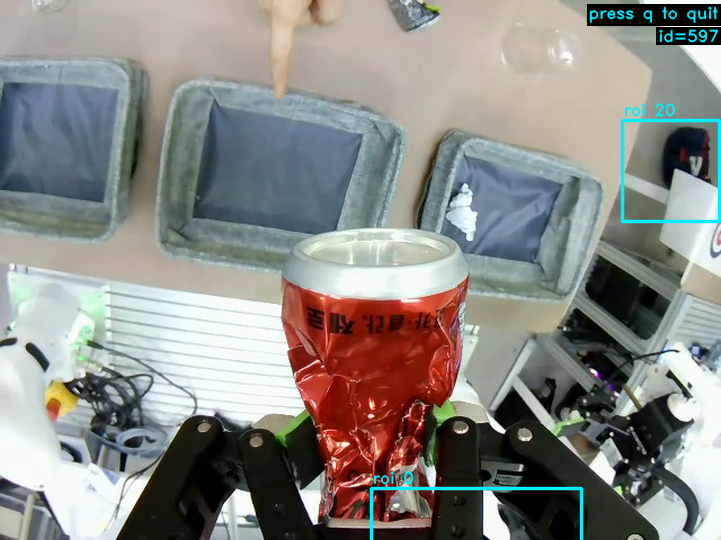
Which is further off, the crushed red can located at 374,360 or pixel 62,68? pixel 62,68
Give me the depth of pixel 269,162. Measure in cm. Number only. 52.5
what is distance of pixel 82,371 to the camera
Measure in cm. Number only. 70.1
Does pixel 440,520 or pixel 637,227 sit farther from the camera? pixel 637,227
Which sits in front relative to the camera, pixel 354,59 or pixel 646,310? pixel 354,59
